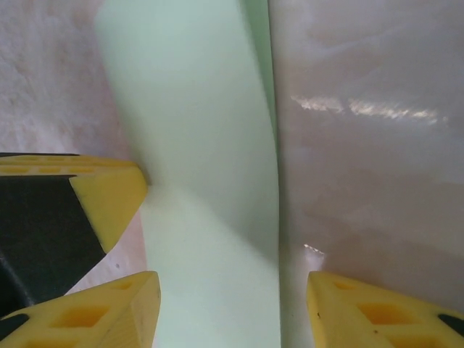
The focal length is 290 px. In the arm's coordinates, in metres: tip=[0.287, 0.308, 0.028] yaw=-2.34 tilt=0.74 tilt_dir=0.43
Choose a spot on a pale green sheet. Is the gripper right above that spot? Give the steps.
Pale green sheet: pixel (179, 58)
Going straight down, the gripper lands at: (264, 264)
Gap right in the image ≈ -0.040 m
Gap up in the image ≈ 0.076 m
Image right, in the arm's axes = (cos(yaw), sin(yaw)) = (cos(-2.34), sin(-2.34)) = (-0.696, -0.718)
Image up, in the arm's axes = (-sin(yaw), cos(yaw)) = (0.718, -0.696)
Move = gap right × image right + gap up × image up = -0.040 × (-0.696, -0.718) + 0.076 × (0.718, -0.696) = (0.082, -0.024) m
New position = tip + move = (0.287, 0.308) + (0.082, -0.024) = (0.369, 0.284) m
Length of the move = √(0.082² + (-0.024)²) = 0.085 m
Lined up (within 0.02 m)? 0.085 ≥ 0.02, so no
